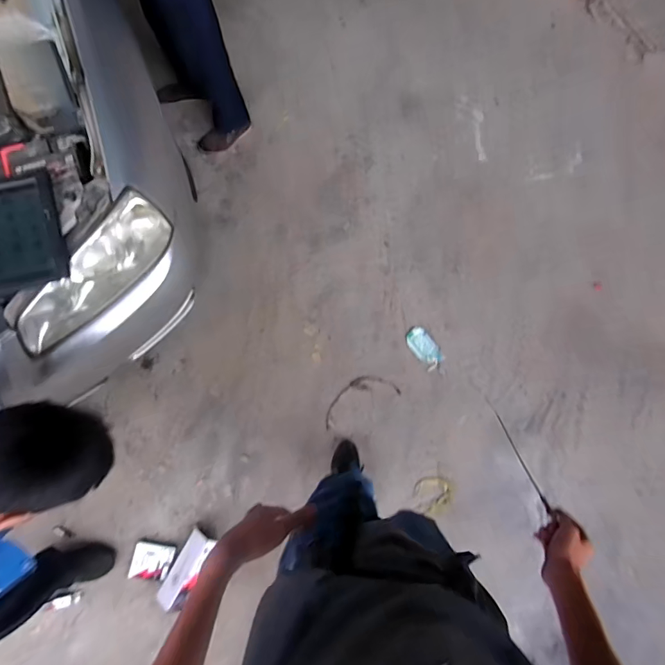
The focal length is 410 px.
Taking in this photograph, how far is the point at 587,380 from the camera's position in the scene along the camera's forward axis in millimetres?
1612

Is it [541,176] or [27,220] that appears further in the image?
[541,176]

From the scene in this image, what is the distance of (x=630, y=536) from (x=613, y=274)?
1.14 metres

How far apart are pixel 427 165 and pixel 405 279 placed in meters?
0.59

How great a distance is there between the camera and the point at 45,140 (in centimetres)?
101.1

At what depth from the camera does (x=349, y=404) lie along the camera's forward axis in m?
1.52

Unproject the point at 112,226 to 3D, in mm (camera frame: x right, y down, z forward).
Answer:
(-543, -262, 1002)

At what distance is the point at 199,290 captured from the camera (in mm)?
1618

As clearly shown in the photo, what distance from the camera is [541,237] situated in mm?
1911

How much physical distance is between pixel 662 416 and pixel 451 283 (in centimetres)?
99.9

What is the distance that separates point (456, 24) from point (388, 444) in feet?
7.27

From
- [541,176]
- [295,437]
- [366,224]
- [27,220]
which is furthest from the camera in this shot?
[541,176]

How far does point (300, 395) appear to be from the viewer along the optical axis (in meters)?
1.52

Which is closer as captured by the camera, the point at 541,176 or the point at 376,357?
the point at 376,357

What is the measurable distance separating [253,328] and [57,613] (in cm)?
110.1

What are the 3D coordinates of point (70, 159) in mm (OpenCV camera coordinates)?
(-641, -423, 996)

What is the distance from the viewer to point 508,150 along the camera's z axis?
194.0 centimetres

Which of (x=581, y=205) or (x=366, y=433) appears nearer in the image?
(x=366, y=433)

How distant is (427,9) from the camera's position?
229.4cm

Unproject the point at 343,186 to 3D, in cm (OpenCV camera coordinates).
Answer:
(5.2, -68.2, 190.2)

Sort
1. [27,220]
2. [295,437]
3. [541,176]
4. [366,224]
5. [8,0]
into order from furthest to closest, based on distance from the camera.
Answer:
[541,176] → [366,224] → [295,437] → [8,0] → [27,220]

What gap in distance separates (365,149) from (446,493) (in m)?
1.49

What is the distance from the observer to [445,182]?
187.2cm
